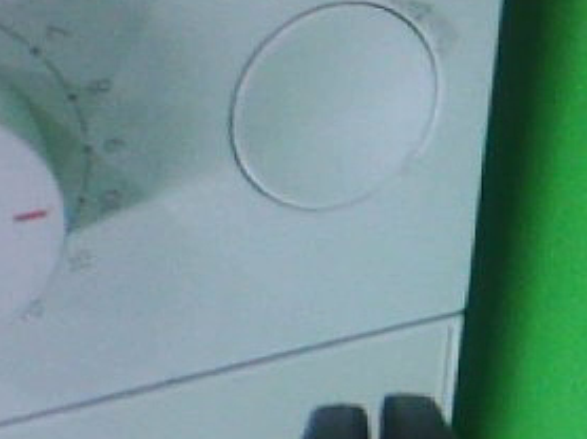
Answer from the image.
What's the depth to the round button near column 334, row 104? 6.2 inches
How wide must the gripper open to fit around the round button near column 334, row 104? 1.3 inches
